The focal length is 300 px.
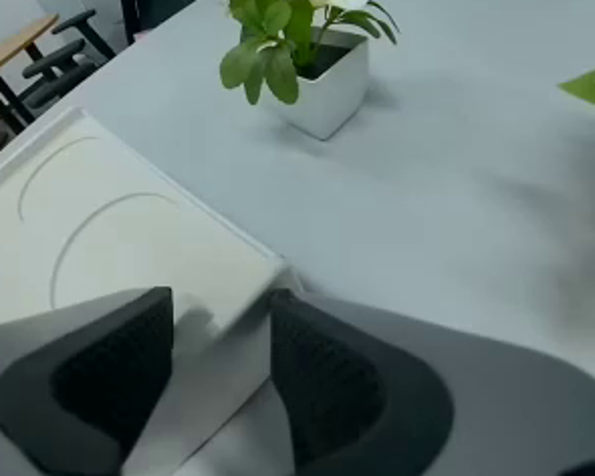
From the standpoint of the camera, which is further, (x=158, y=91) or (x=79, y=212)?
(x=158, y=91)

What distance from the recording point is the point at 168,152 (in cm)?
26.7

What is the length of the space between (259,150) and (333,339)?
0.637ft

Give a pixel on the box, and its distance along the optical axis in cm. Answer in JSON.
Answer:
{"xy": [83, 226], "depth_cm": 14.5}

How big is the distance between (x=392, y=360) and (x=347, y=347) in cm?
1.2

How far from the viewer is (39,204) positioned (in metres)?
0.16

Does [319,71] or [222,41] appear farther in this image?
[222,41]

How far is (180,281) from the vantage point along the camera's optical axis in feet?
0.40

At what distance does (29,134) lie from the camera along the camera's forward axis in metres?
0.35

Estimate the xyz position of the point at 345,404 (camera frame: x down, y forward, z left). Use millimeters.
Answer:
(46, 86, -14)

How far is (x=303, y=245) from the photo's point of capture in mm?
204

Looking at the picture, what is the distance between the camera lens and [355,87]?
0.22 m

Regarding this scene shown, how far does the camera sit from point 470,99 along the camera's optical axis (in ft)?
0.77

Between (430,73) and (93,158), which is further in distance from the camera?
(430,73)

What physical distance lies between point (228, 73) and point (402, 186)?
5.45 inches

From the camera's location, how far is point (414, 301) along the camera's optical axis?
0.18 metres

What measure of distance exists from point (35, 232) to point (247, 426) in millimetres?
166

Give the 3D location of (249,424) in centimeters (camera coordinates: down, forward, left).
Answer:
(10.0, 16.1, 2.1)
